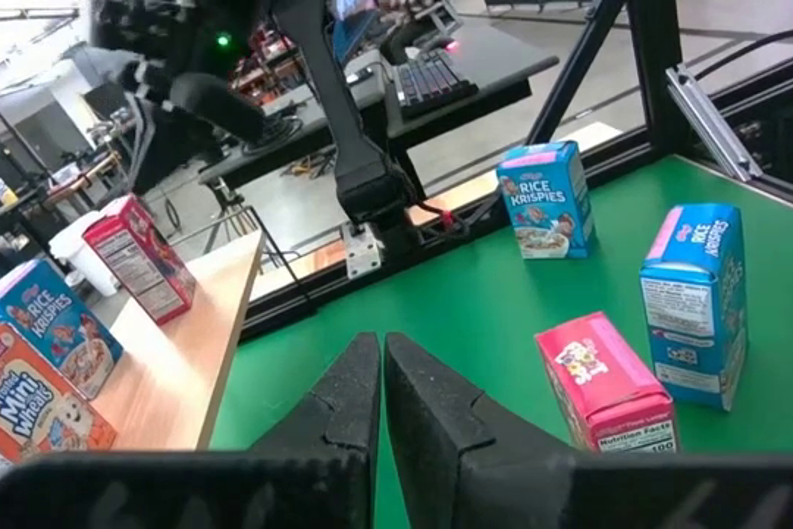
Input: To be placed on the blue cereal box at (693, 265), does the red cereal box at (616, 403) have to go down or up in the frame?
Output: up
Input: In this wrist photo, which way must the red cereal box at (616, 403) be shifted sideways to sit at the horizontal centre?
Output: left
